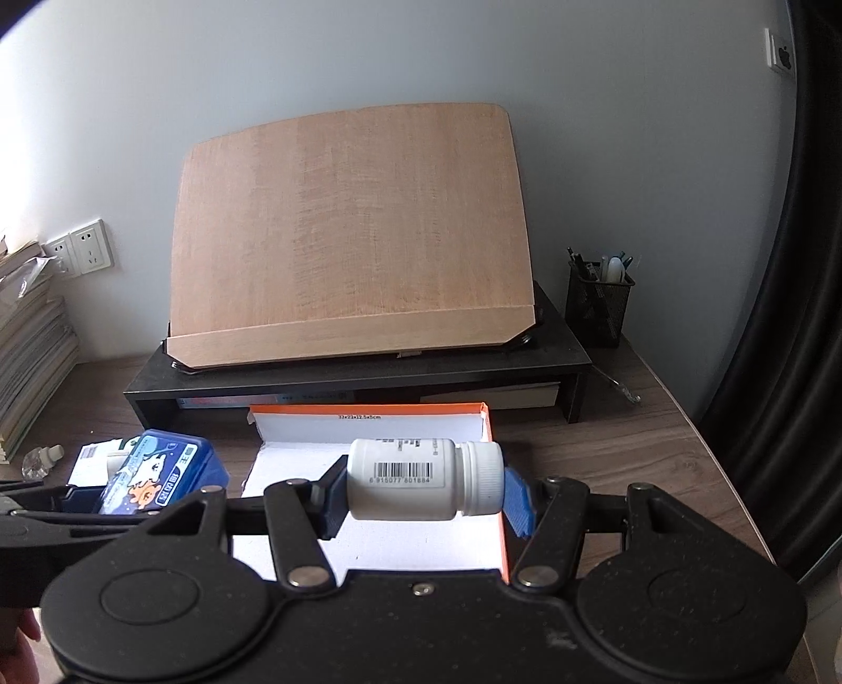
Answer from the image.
Which side, left or right, should the arm veer to avoid clipping the blue box at pixel (164, 466)? Return JSON.

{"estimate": "right"}

If the blue box at pixel (164, 466) were pushed sideways toward the image's nearest edge, would it go left or right? Return JSON.

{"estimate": "left"}

